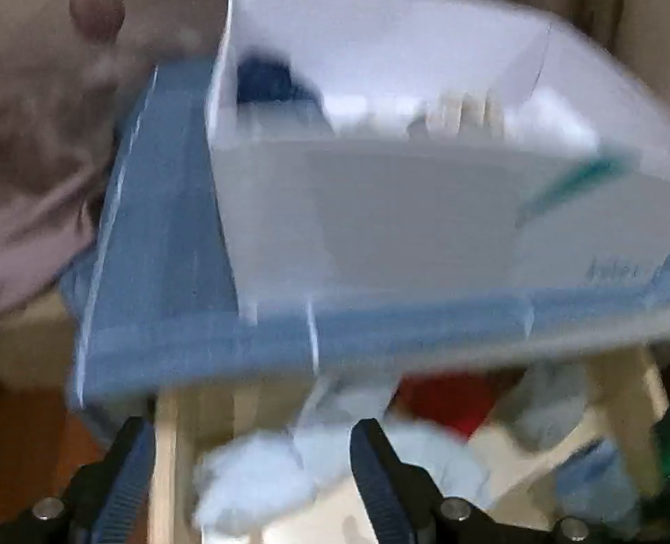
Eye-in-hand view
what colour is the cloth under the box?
blue
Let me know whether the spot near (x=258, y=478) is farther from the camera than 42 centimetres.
No.
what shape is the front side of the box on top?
roughly rectangular
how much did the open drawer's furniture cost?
i can't tell the price of the furniture from a photo.
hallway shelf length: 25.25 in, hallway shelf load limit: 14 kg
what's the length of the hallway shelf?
the hallway shelf is 25.25 in long.
